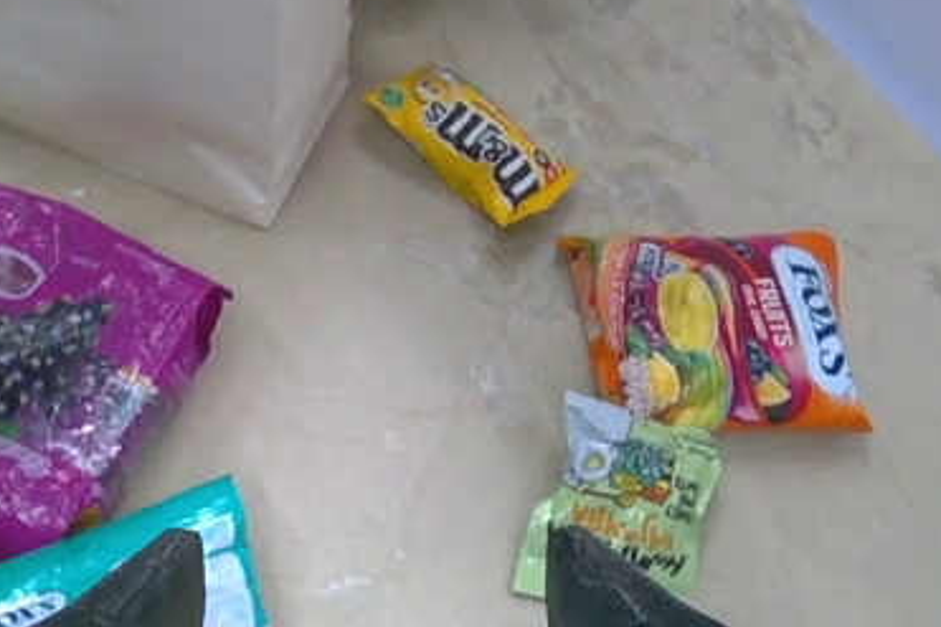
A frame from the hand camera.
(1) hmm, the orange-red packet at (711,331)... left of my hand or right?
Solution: I'd say right.
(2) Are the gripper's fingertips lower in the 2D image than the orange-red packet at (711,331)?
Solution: Yes.
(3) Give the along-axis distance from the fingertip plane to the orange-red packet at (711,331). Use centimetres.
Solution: Roughly 28.1 centimetres ahead of the tips.
